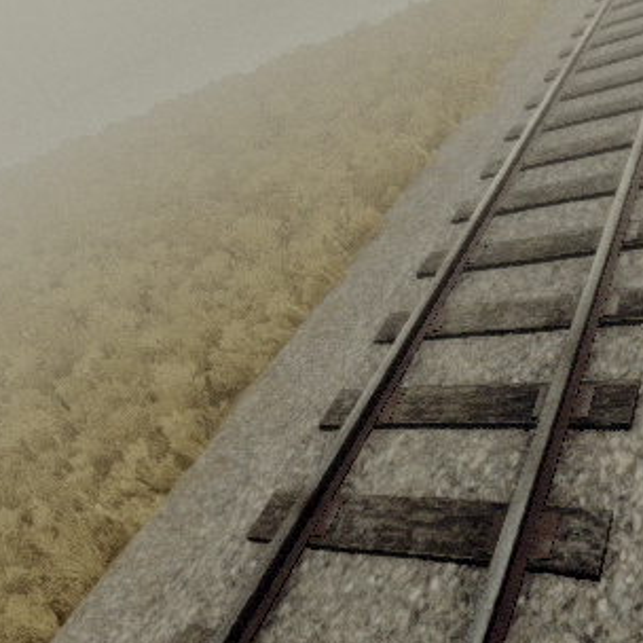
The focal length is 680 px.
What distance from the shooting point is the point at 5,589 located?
6.30m

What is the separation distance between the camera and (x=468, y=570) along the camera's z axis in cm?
383

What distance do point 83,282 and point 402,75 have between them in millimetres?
10203

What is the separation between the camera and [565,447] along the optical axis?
438 cm

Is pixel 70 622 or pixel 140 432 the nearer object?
pixel 70 622

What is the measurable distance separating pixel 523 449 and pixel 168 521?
309 centimetres

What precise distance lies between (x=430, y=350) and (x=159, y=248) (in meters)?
8.66

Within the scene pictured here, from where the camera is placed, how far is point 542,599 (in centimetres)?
346

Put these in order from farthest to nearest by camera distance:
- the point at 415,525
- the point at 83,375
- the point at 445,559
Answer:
1. the point at 83,375
2. the point at 415,525
3. the point at 445,559

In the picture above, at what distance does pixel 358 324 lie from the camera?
734 cm

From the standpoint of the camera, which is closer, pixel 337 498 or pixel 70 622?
pixel 337 498

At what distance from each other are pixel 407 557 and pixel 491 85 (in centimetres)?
1154

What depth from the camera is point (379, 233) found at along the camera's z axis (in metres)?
9.52

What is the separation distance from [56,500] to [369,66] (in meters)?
16.9

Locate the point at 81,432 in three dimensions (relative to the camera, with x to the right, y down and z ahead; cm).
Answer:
(-301, 145, 859)

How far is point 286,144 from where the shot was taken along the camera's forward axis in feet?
54.5

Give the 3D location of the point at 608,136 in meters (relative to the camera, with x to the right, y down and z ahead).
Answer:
(3.52, -2.19, 8.54)

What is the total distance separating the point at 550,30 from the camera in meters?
15.4

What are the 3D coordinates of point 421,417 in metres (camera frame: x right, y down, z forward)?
(0.79, 0.77, 5.19)

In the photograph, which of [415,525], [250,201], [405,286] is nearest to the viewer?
[415,525]

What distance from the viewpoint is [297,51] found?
30.5m

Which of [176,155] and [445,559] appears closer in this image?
[445,559]

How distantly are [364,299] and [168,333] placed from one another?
2.92 metres
